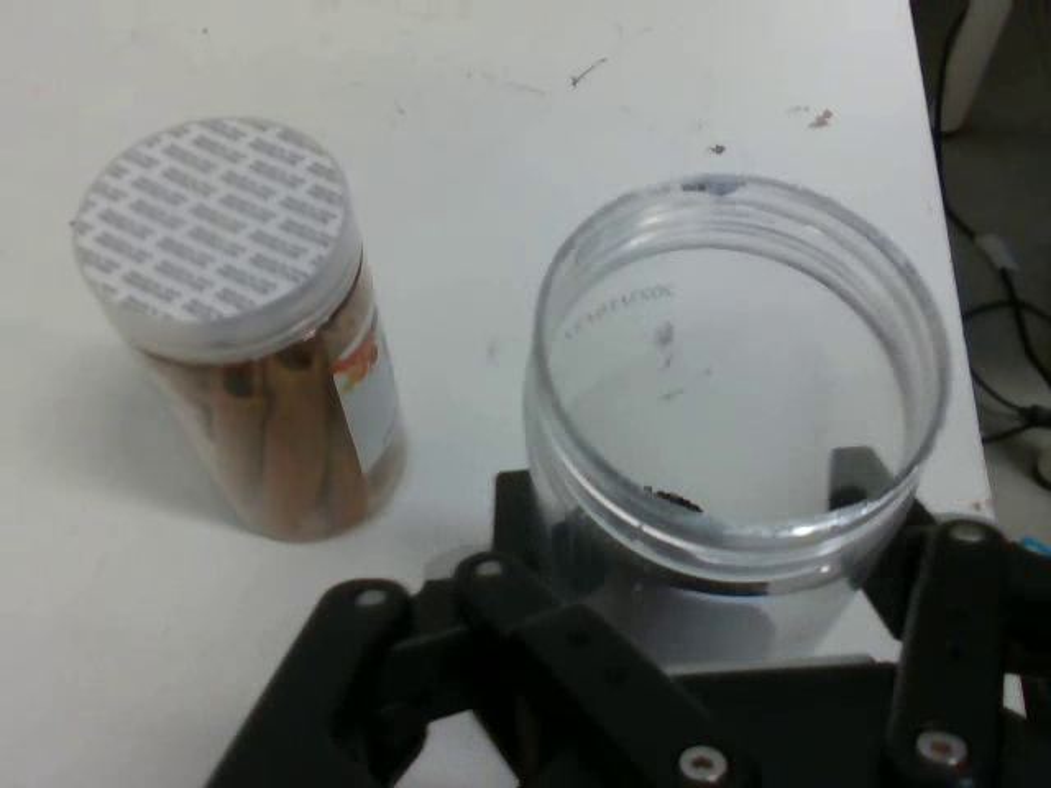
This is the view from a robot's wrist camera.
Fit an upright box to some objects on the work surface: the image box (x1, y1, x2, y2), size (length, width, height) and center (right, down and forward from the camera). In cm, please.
jar of cinnamon sticks: [74, 118, 406, 540]; [6.1, 5.9, 11.9]; [-7.1, -0.9, 28.1] cm

